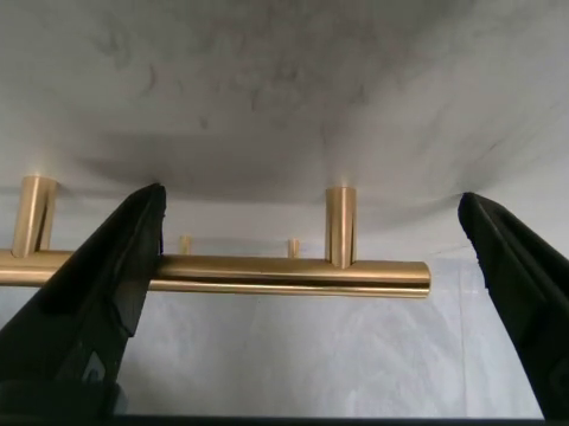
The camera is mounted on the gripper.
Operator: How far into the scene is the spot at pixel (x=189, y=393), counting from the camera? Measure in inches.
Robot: It's about 19.9 in away.
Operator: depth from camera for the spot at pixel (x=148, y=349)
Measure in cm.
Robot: The camera is 50.7 cm from the spot at pixel (x=148, y=349).
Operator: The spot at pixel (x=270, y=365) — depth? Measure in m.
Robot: The camera is 0.511 m from the spot at pixel (x=270, y=365).
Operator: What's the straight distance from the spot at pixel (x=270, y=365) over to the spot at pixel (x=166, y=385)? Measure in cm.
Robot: ~13.8 cm
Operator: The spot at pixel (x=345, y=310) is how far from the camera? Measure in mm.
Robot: It's about 520 mm away.
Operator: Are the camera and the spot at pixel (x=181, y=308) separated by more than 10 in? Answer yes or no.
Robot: yes
